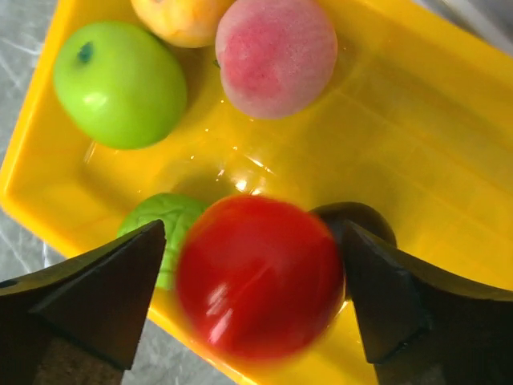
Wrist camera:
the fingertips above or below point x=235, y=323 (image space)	Above.
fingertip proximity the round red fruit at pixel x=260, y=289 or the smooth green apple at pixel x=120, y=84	The round red fruit.
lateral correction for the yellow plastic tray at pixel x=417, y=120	Right 109 mm.
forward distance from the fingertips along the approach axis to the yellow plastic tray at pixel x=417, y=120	92 mm.
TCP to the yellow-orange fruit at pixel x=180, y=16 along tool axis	111 mm.
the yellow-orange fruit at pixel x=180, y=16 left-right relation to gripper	Left.
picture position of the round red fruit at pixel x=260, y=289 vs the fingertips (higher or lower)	Lower.
